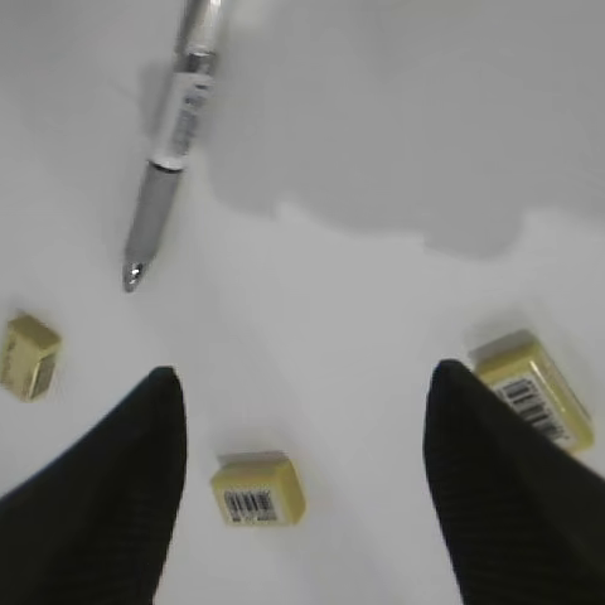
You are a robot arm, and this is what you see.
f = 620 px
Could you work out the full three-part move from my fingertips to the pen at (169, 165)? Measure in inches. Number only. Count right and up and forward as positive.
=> [-1.8, +0.8, +4.4]
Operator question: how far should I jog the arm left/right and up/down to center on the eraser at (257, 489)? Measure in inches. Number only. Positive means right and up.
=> [-0.7, -3.7]
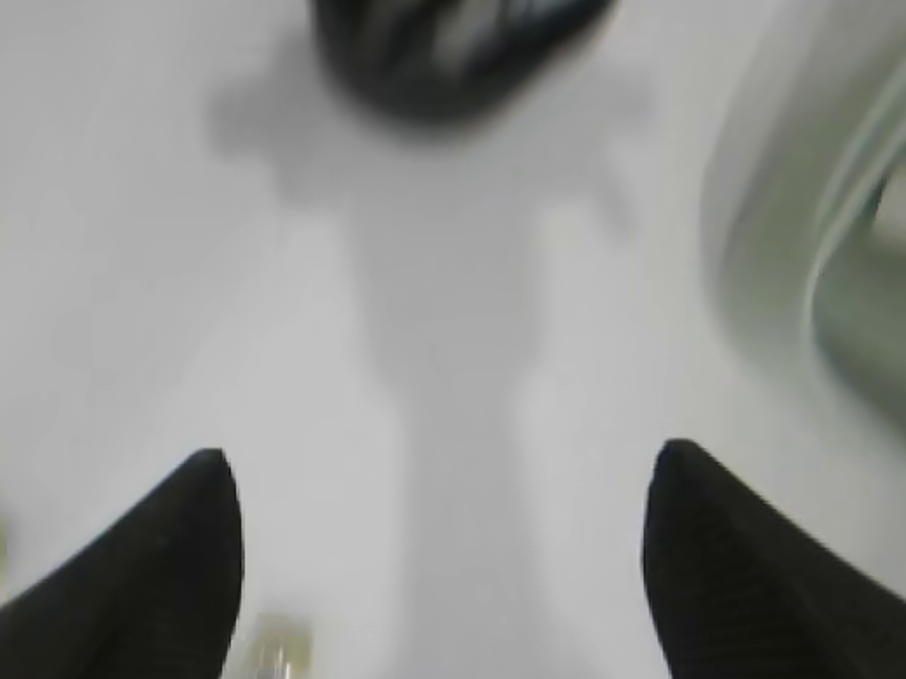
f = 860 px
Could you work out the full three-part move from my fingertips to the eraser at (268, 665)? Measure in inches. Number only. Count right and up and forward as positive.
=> [-2.4, -6.1, +4.9]
